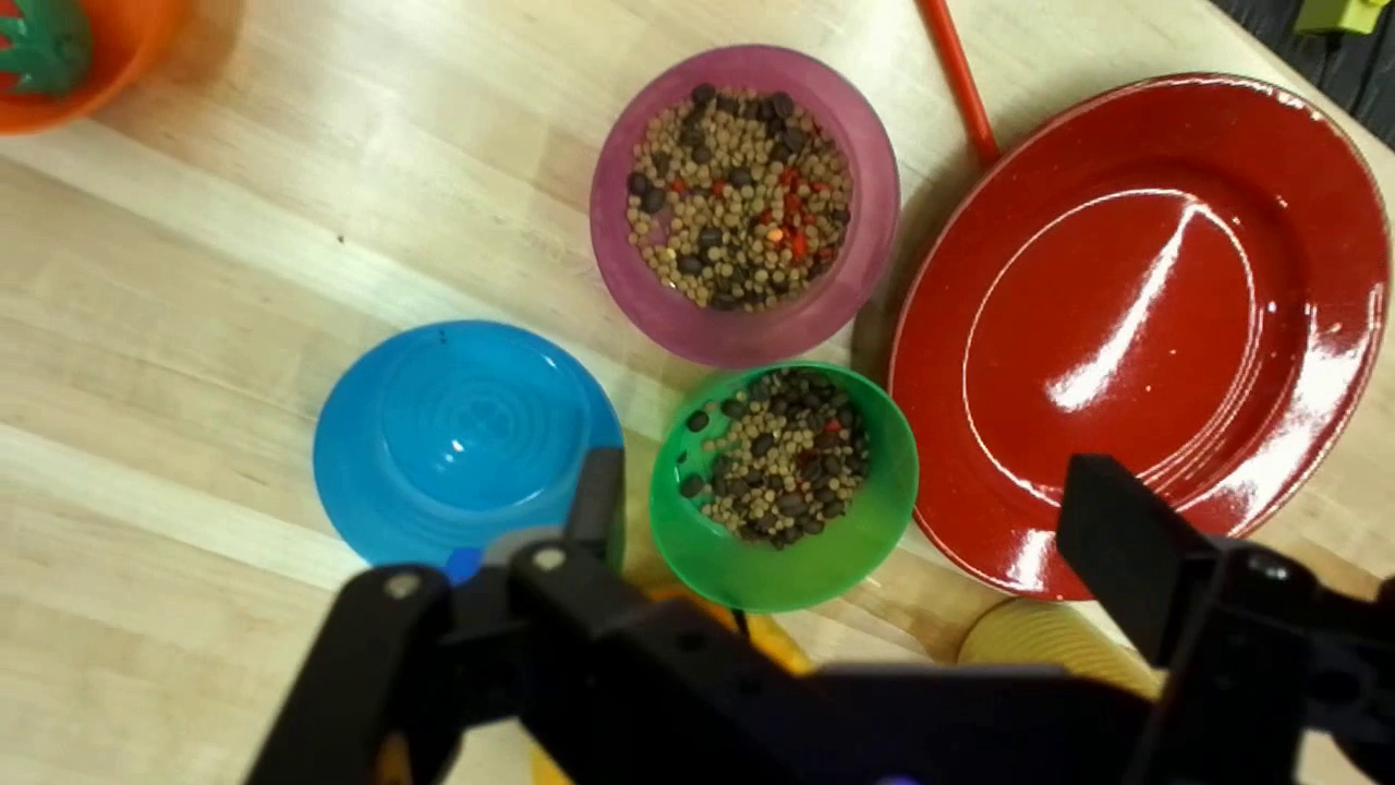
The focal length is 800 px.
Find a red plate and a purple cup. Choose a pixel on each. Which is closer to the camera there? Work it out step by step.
Red plate: at (1145, 312), depth ≈ 39.4 cm
Purple cup: at (728, 339), depth ≈ 34.6 cm
Compare the depths: 34.6 < 39.4
Closer to the camera: purple cup
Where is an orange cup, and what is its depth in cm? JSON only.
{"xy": [123, 56], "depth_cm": 28.4}
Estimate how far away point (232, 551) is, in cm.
36.0
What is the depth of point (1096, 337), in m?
0.39
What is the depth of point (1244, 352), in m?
0.41
